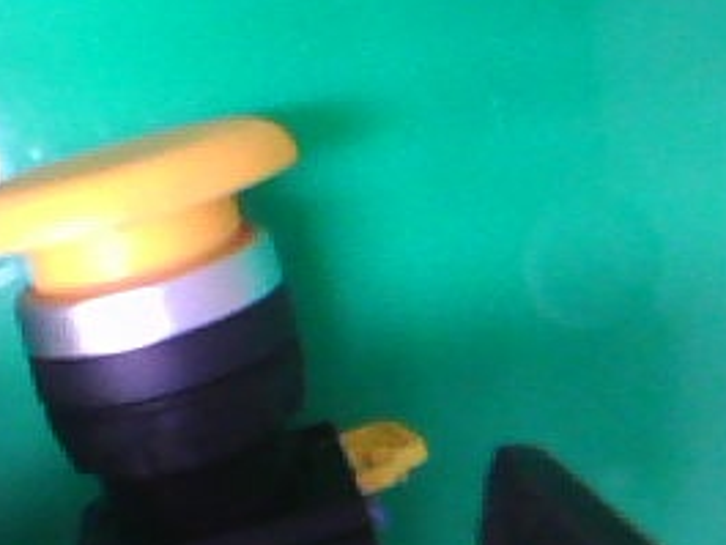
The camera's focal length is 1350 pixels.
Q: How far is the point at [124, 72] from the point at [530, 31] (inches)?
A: ~2.0 inches.
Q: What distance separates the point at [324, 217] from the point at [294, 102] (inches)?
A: ~0.6 inches.
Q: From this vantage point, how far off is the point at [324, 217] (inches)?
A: ~6.6 inches.
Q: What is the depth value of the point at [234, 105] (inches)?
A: ~6.5 inches.
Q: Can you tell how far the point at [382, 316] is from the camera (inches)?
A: ~6.7 inches.
